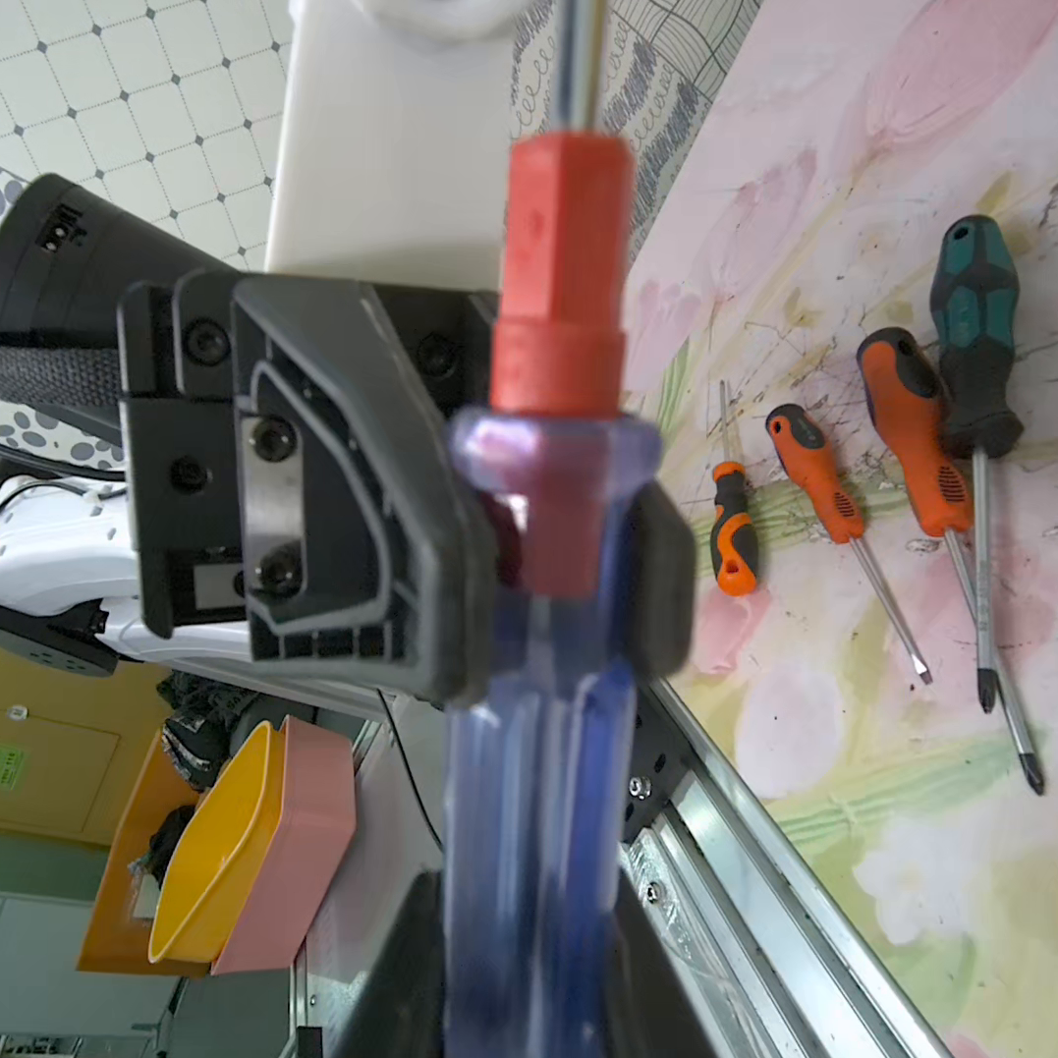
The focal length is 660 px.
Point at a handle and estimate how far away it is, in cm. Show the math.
Pixel: (896, 372)
Edge pixels: (885, 328), (942, 535)
Size in pixels = √((942 - 885)² + (535 - 328)²) = 215 px
True size ≈ 10.0 cm
Depth = focal length · true size / size in pixels = 660 · 10.0 / 215 = 30.7 cm
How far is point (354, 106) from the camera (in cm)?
12.0
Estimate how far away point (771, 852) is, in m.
0.316
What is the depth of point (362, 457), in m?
0.080
